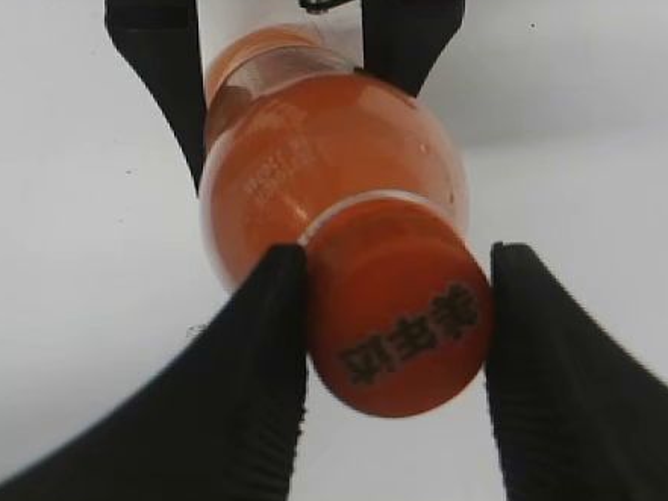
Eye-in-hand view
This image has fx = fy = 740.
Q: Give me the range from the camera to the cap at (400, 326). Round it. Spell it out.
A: Four inches
